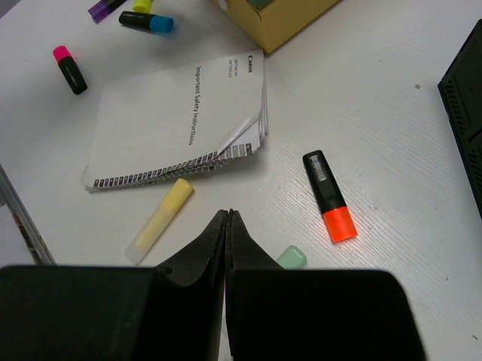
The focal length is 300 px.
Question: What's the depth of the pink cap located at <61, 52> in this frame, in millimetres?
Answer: It's 495 mm away.

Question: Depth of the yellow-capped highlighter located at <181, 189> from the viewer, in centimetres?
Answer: Somewhere near 36.2 cm.

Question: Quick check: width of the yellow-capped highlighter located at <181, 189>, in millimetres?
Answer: Something like 22 mm.

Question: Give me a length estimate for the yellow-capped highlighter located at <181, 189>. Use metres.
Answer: About 0.118 m.

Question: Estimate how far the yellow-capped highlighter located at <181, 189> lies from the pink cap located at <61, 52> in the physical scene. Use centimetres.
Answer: Approximately 35.5 cm.

